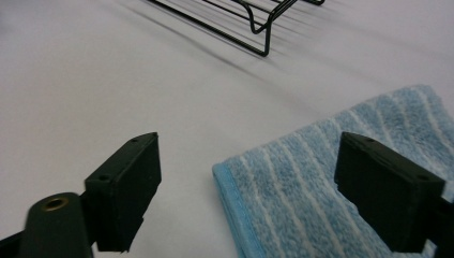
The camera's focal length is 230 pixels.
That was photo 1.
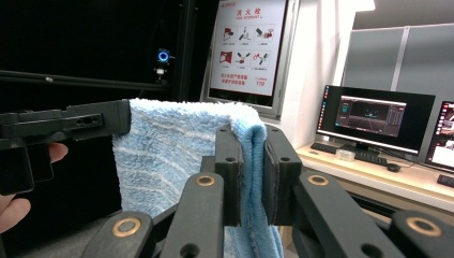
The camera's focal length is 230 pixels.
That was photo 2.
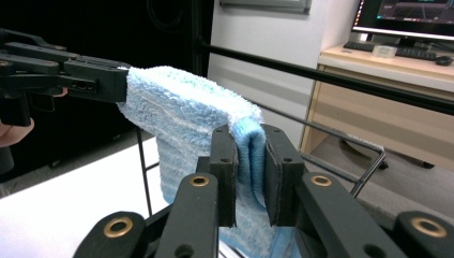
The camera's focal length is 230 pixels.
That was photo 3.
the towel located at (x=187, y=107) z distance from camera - 12 centimetres
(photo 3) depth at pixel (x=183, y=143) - 13 centimetres
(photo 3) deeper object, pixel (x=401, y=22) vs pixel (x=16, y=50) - pixel (x=401, y=22)
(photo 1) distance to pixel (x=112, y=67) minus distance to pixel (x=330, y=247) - 10 centimetres
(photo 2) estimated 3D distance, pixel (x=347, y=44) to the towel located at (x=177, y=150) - 198 centimetres
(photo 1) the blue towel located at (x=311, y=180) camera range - 14 centimetres
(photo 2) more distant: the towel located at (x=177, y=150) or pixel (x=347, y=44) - pixel (x=347, y=44)
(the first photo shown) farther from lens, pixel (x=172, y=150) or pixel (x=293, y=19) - pixel (x=293, y=19)
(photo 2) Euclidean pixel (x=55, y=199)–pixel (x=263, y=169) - 162 centimetres
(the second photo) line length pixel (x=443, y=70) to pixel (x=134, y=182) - 193 centimetres
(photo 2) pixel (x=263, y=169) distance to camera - 9 centimetres
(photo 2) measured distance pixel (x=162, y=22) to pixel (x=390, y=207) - 151 centimetres
